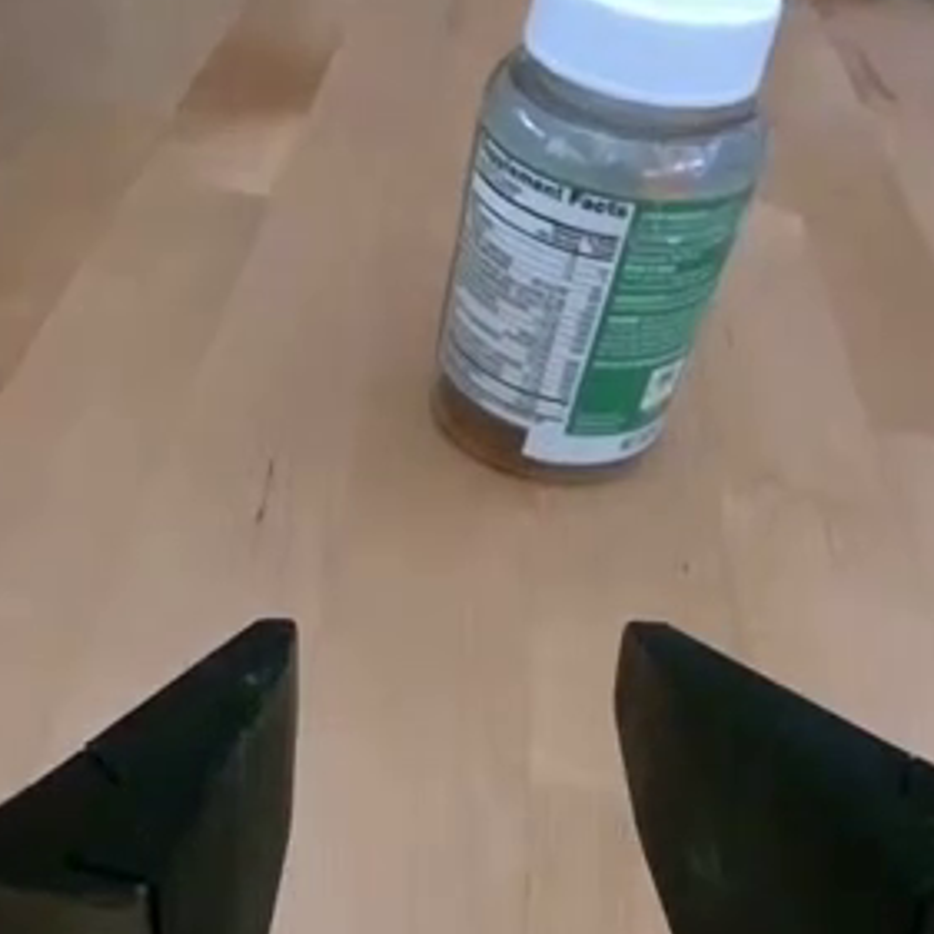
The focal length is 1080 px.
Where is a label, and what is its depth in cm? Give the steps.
Pixel: (589, 267)
Edge pixels: (454, 284), (694, 340)
Apparent span = √((694 - 454)² + (340 - 284)²) = 246 px
True span ≈ 5.7 cm
Distance = focal length × true span / apparent span = 1080 × 5.7 / 246 = 25.0 cm
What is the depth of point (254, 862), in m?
0.087
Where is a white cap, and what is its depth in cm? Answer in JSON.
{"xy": [656, 14], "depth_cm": 20.1}
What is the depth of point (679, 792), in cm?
8.7
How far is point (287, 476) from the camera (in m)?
0.266
